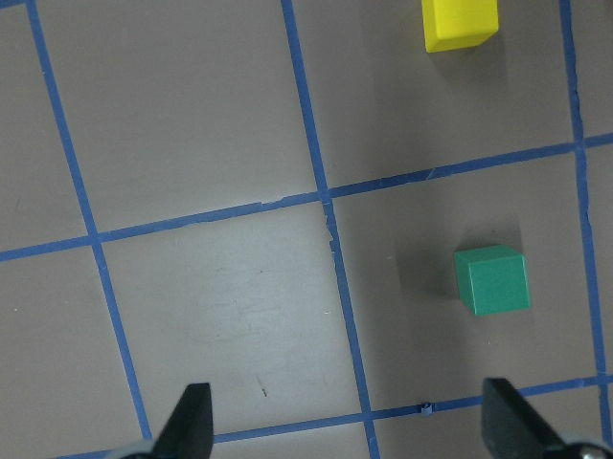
Which would the camera see as farther away: pixel (307, 316) or pixel (524, 95)?
That's pixel (307, 316).
I'm checking: pixel (380, 173) further than 20 cm from the camera?
yes
Tell me the distance from the viewpoint to pixel (140, 231). Round it.
That's 51 cm.
In this picture, how far from the camera is pixel (74, 235)? Round it.
Maybe 52 cm.
How far away from the viewer does pixel (199, 269) sit? Round it.
It's roughly 51 cm from the lens.
what is distance between pixel (199, 269) and pixel (524, 95)
Round it.
Best guess: 39 cm.
I'd like to know the distance between pixel (140, 231) and pixel (37, 226). Round it.
It's about 12 cm.
